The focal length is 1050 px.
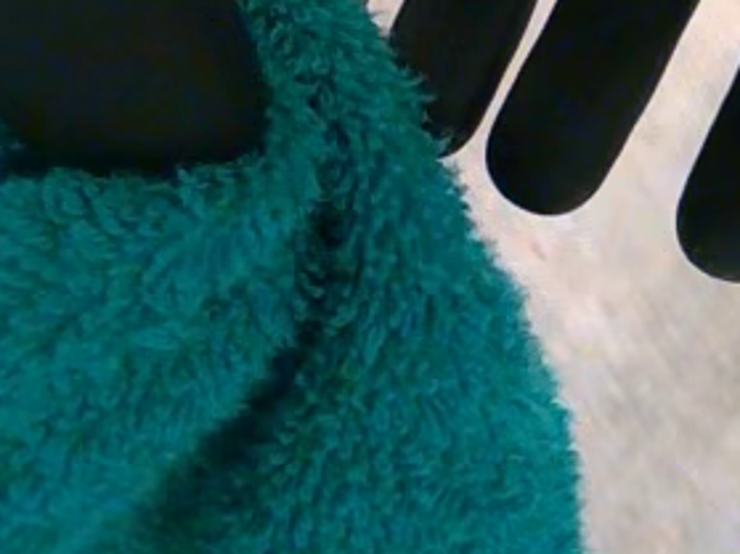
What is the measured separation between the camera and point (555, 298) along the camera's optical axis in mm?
734

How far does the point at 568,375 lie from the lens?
72.1 centimetres

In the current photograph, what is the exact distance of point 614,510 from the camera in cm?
68.6

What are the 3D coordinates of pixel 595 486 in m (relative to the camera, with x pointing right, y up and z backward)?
(0.150, -0.139, -0.695)

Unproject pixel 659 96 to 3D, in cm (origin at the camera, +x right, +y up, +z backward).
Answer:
(20.1, 12.5, -71.4)

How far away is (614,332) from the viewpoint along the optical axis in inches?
27.77

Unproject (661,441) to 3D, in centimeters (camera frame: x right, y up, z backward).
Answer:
(19.0, -10.7, -67.6)

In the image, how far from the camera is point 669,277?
27.16 inches

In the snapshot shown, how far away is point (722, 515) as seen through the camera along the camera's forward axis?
646 millimetres

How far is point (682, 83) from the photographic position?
70.6cm

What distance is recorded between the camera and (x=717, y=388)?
0.661 metres

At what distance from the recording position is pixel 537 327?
0.738 m
